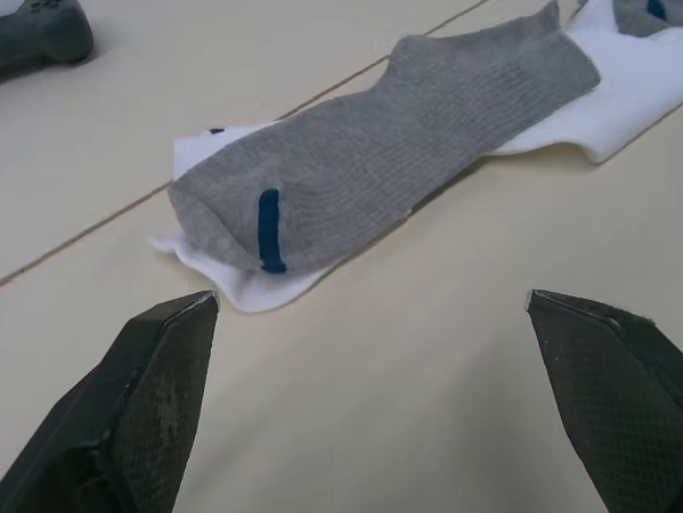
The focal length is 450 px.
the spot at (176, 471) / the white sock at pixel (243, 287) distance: 97 millimeters
